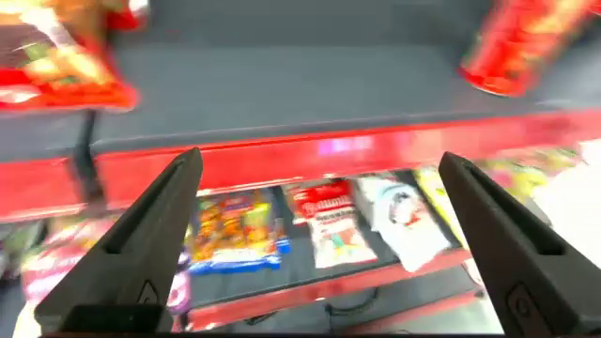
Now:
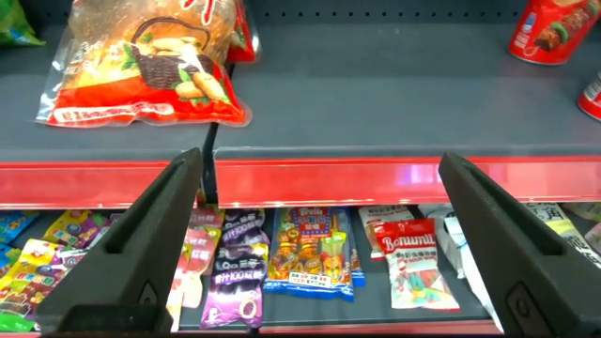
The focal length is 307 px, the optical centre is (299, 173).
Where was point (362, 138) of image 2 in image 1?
[268, 116]
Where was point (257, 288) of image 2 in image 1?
[181, 273]
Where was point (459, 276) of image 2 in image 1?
[372, 229]
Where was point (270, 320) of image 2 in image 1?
[199, 301]
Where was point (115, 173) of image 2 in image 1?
out of view
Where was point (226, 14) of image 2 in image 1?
out of view
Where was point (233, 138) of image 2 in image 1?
[116, 126]
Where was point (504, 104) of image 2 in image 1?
[402, 73]
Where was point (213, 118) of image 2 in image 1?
[87, 104]
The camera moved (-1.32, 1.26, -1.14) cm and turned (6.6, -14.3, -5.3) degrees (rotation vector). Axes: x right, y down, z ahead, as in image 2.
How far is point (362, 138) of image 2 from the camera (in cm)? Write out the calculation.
Same point in image 1: (268, 116)
Lens distortion: small
Corrected for the turn = (268, 116) rotated by (-6.6, 14.3, 5.3) degrees = (349, 153)
Parallax in y = 153 - 138 = 15 px
Pixels from centre = 153 - 173 = -20 px
Depth = (focal length * move down - pixels from centre * move ahead) / parallax = (307 * 1.26 - (-20) * (-1.14)) / 15 = (386.82 - 22.8) / 15 = 364.02 / 15 = 24.3 cm
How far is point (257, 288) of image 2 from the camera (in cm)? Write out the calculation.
Same point in image 1: (181, 273)
Lens distortion: small
Corrected for the turn = (181, 273) rotated by (-6.6, 14.3, 5.3) degrees = (250, 298)
Parallax in y = 298 - 288 = 10 px
Pixels from centre = 298 - 173 = 125 px
Depth = (focal length * move down - pixels from centre * move ahead) / parallax = (307 * 1.26 - 125 * (-1.14)) / 10 = (386.82 - (-142.5)) / 10 = 529.32 / 10 = 52.9 cm
